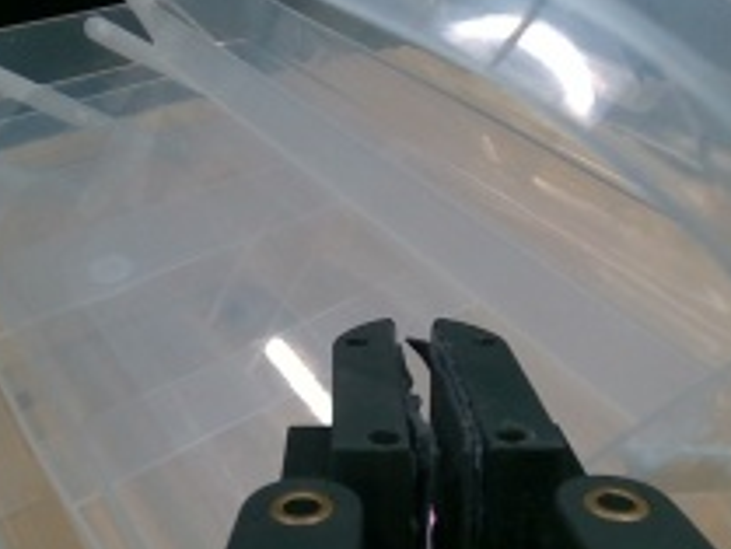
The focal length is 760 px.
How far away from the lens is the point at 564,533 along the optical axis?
0.07 metres

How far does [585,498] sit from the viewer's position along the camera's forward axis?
0.229 ft

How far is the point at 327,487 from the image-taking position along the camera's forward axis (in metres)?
0.07

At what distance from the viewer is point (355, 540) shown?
0.06 m

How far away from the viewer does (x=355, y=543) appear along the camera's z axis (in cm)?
6.4

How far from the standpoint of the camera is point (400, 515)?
0.252 ft
